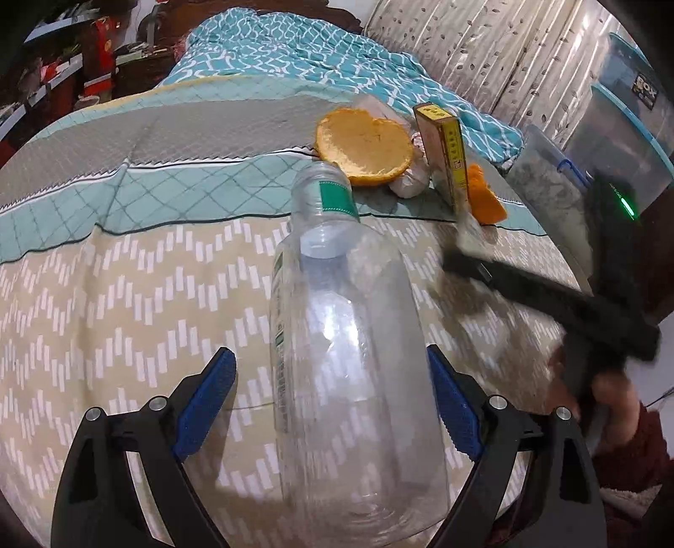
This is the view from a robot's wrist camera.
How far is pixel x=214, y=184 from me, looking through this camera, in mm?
Depth: 189 mm.
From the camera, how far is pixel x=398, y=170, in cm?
I'd estimate 21.0 cm.
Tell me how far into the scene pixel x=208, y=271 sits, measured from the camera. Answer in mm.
It's 147 mm away.
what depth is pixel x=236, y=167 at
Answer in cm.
The camera is 20.7 cm from pixel x=236, y=167.
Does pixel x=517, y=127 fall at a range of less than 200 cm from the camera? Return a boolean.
True
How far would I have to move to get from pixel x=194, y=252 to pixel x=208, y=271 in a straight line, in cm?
Approximately 1.8 cm.
